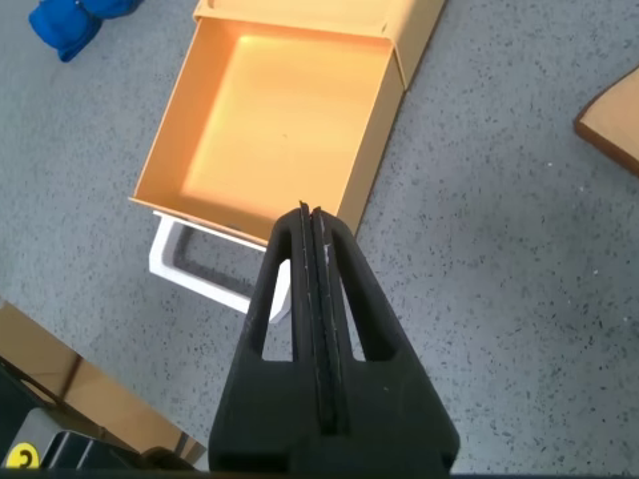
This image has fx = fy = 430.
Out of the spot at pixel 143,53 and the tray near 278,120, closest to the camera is the tray near 278,120.
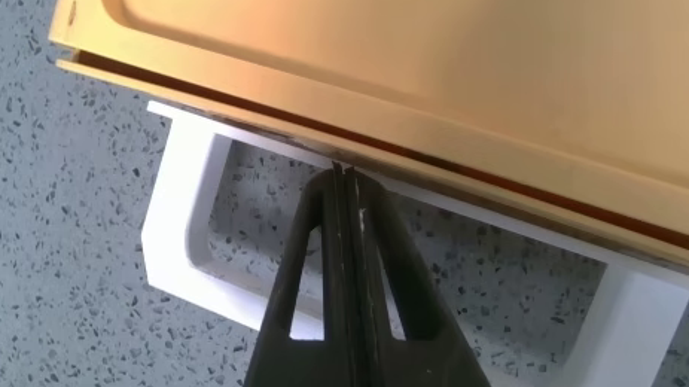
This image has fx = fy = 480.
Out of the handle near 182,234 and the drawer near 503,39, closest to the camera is the drawer.
